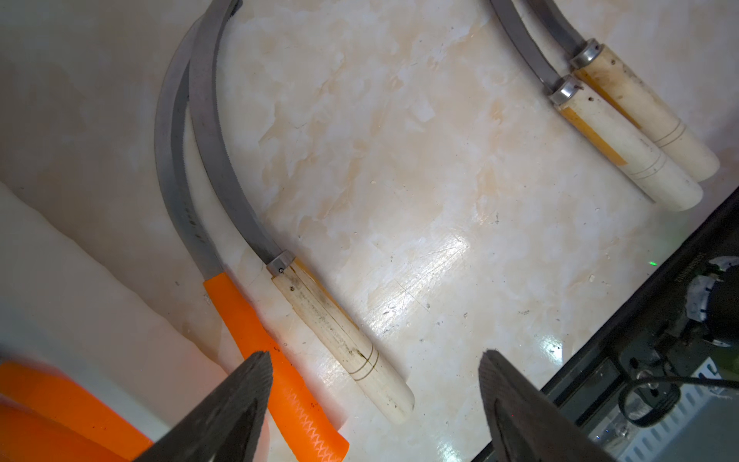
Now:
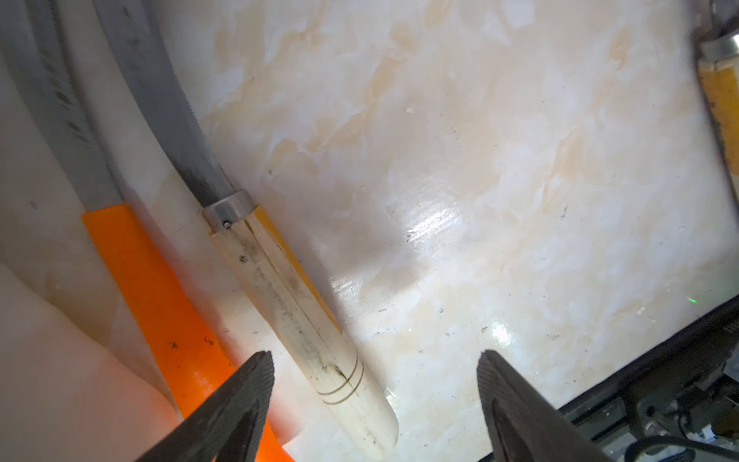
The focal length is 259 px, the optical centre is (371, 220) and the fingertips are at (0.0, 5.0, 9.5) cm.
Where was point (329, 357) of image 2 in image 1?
[352, 344]
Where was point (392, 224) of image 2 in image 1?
[379, 252]
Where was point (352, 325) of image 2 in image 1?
[366, 327]
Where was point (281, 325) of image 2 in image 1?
[319, 326]
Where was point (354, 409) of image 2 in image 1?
[376, 381]
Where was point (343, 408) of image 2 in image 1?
[368, 381]
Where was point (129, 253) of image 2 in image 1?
[229, 299]
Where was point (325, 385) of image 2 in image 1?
[353, 365]
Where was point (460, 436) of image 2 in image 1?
[474, 411]
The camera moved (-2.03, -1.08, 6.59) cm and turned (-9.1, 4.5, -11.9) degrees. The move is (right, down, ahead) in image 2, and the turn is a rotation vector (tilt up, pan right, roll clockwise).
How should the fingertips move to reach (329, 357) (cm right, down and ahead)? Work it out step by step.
In image 1: (352, 344)
Lens distortion: small
With the camera's turn undone = (352, 344) rotated by (9.1, -4.5, 11.9) degrees = (313, 290)
Shift in y = 290 − 357 = -67 px
Pixels from centre = 290 − 220 = 70 px
Depth = (focal length × move down − pixels from centre × move ahead) ÷ shift = (259 × (-1.08) − 70 × 6.59) ÷ (-67) = (-279.72 − 461.3) ÷ (-67) = -741.02 ÷ (-67) = 11.1 cm
Right of the camera ≈ -1.8 cm
Down from the camera ≈ 5.5 cm
From the fingertips = (right, down, depth) − fingertips = (-1.8, 5.5, 11.1) − (0.0, 5.0, 9.5) = (-1.8, 0.5, 1.6) cm
Between the fingers? maybe
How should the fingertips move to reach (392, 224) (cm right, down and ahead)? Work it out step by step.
In image 1: (379, 252)
Lens distortion: small
With the camera's turn undone = (379, 252) rotated by (9.1, -4.5, 11.9) degrees = (356, 210)
Shift in x = 356 − 392 = -36 px
Pixels from centre = 356 − 371 = -15 px
Depth = (focal length × move right − pixels from centre × move ahead) ÷ shift = (259 × (-2.03) − (-15) × 6.59) ÷ (-36) = (-525.77 − (-98.85)) ÷ (-36) = -426.92 ÷ (-36) = 11.9 cm
Right of the camera = (x − centre x) × depth ÷ focal length = (392 − 371) × 11.9 ÷ 259 = 1.0 cm
Down from the camera = (y − centre y) × depth ÷ focal length = (224 − 220) × 11.9 ÷ 259 = 0.2 cm
From the fingertips = (right, down, depth) − fingertips = (1.0, 0.2, 11.9) − (0.0, 5.0, 9.5) = (1.0, -4.8, 2.4) cm
Between the fingers? no
